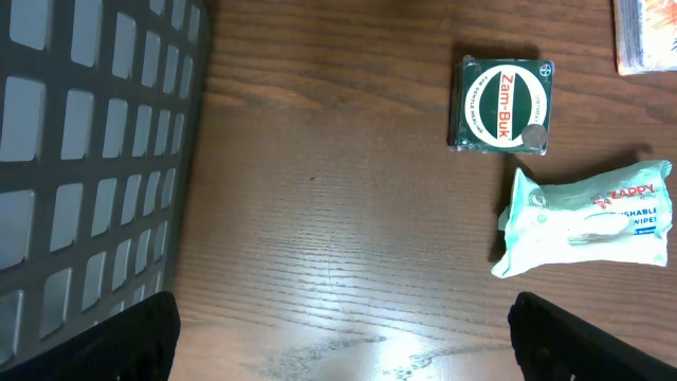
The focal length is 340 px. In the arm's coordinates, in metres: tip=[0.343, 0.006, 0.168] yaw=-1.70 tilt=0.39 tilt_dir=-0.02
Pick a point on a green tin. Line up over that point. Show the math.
Green tin: pixel (499, 105)
Going straight down, the gripper lands at: (349, 218)
Offset right in the picture ≈ 0.102 m
Offset up in the picture ≈ 0.083 m
Picture right, in the arm's axes = (cos(yaw), sin(yaw)) = (cos(-1.70), sin(-1.70)) = (-0.129, -0.992)
Picture up, in the arm's axes = (-sin(yaw), cos(yaw)) = (0.992, -0.129)
Move = offset right × picture right + offset up × picture up = 0.102 × (-0.129, -0.992) + 0.083 × (0.992, -0.129) = (0.069, -0.112) m
New position = tip + move = (0.343, 0.006) + (0.069, -0.112) = (0.412, -0.106) m
Length of the move = √(0.069² + (-0.112)²) = 0.132 m
Lined up before the move (within 0.02 m)? 0.132 ≥ 0.02, so no
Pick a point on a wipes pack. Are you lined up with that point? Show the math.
Wipes pack: pixel (587, 216)
Going straight down, the gripper lands at: (349, 218)
Offset right in the picture ≈ 0.158 m
Offset up in the picture ≈ 0.010 m
Picture right, in the arm's axes = (cos(yaw), sin(yaw)) = (cos(-1.70), sin(-1.70)) = (-0.129, -0.992)
Picture up, in the arm's axes = (-sin(yaw), cos(yaw)) = (0.992, -0.129)
Move = offset right × picture right + offset up × picture up = 0.158 × (-0.129, -0.992) + 0.010 × (0.992, -0.129) = (-0.010, -0.158) m
New position = tip + move = (0.343, 0.006) + (-0.010, -0.158) = (0.333, -0.152) m
Length of the move = √((-0.010)² + (-0.158)²) = 0.158 m
Lined up (within 0.02 m)? 0.158 ≥ 0.02, so no
